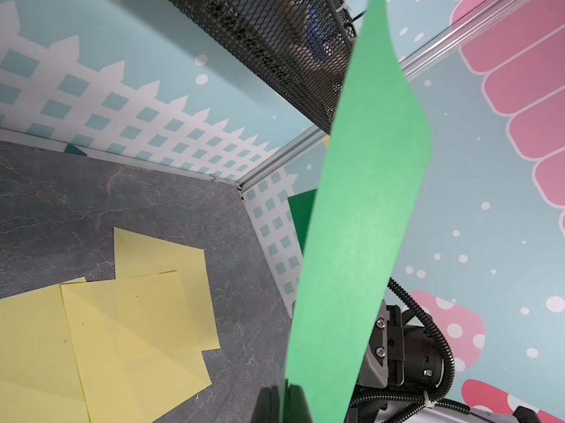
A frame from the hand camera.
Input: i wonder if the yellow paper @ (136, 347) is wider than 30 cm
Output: No
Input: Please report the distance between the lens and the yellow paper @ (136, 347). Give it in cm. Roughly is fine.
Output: About 41 cm
